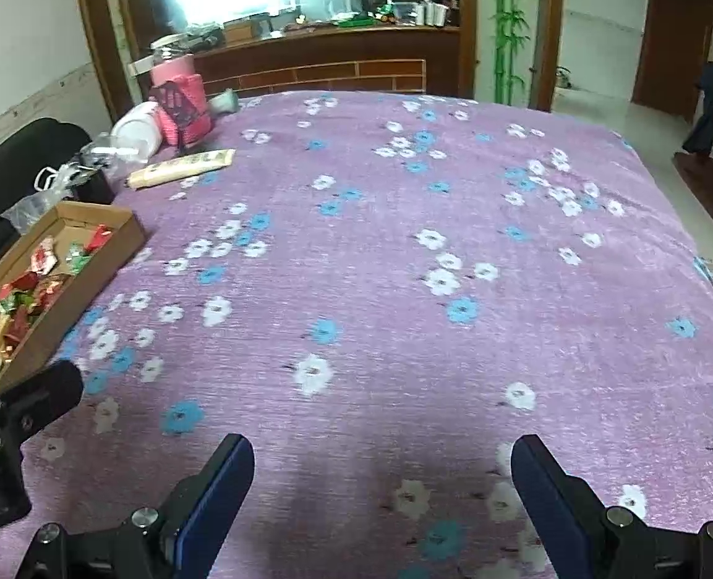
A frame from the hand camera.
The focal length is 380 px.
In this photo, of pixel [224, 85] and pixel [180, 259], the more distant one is pixel [224, 85].
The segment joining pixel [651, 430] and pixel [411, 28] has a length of 1.131 meters.
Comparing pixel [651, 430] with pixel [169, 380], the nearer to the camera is pixel [651, 430].
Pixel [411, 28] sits 0.911 meters from the camera.
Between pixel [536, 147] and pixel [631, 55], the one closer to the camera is pixel [536, 147].
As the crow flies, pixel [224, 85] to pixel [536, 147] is 1.119 meters.
